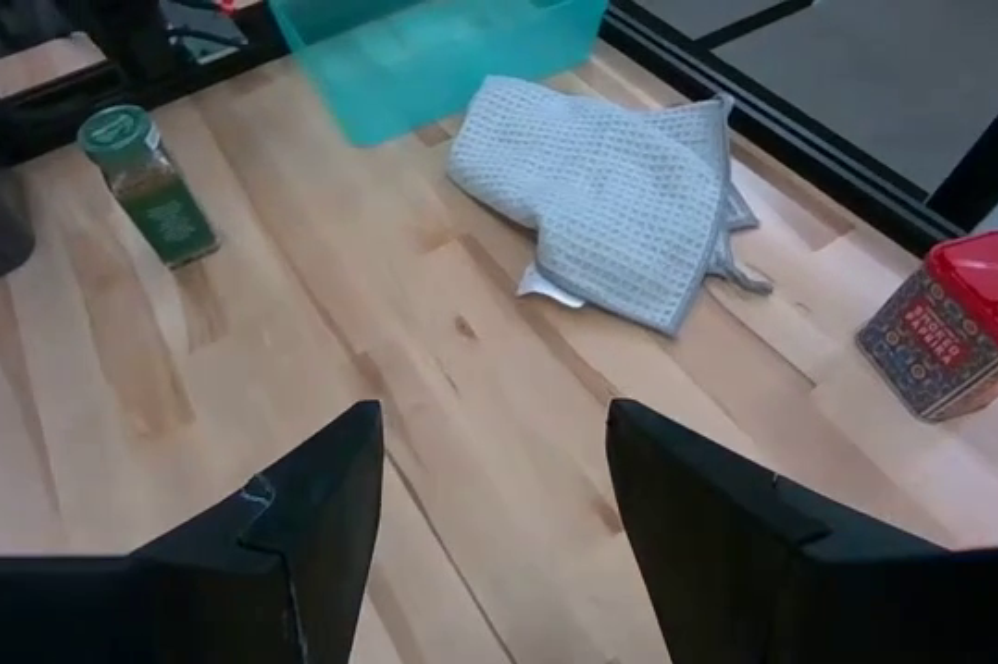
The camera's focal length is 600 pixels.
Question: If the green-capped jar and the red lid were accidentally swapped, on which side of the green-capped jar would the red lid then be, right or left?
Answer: Left

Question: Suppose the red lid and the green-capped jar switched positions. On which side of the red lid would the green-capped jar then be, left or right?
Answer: Right

